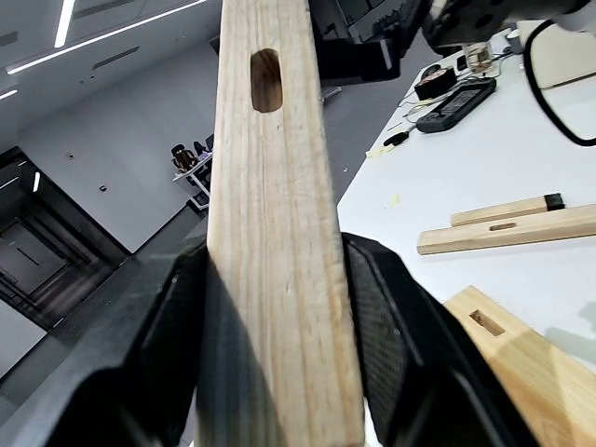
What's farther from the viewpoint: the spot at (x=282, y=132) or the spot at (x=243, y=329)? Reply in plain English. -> the spot at (x=282, y=132)
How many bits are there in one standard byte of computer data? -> One standard byte contains eight bits.
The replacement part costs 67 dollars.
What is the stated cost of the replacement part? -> The stated cost of the replacement part is 67 dollars.
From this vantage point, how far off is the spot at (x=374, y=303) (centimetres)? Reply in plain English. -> 6.4 centimeters or so.
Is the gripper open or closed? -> The gripper is closed around an object, with its fingers held apart by it.
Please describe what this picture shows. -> The picture shows a tilted view of a room in which black gripper fingers hold a pale wooden piece with a slot in it, beside a white tabletop bearing other wooden pieces and some dark devices.
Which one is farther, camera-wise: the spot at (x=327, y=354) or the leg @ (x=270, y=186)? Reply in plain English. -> I'd go with the leg @ (x=270, y=186).
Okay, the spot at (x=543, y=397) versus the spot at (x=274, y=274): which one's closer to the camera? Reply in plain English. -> The spot at (x=274, y=274).
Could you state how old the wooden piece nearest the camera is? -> The age of the wooden piece cannot be determined from the photo.
